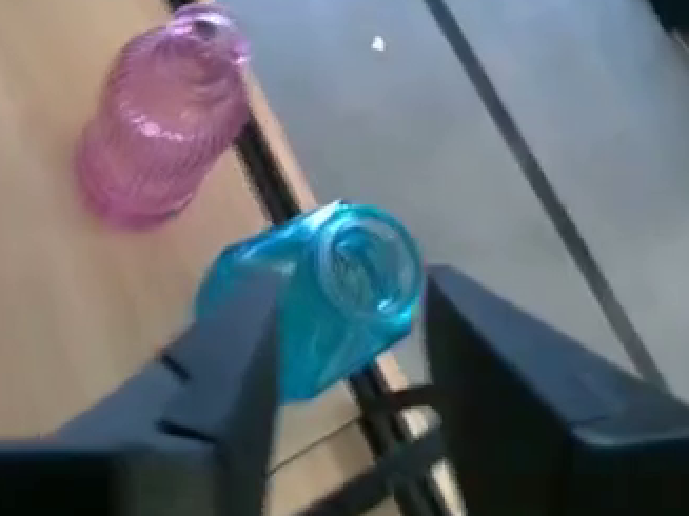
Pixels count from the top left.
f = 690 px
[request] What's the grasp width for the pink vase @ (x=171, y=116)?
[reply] 58 mm.
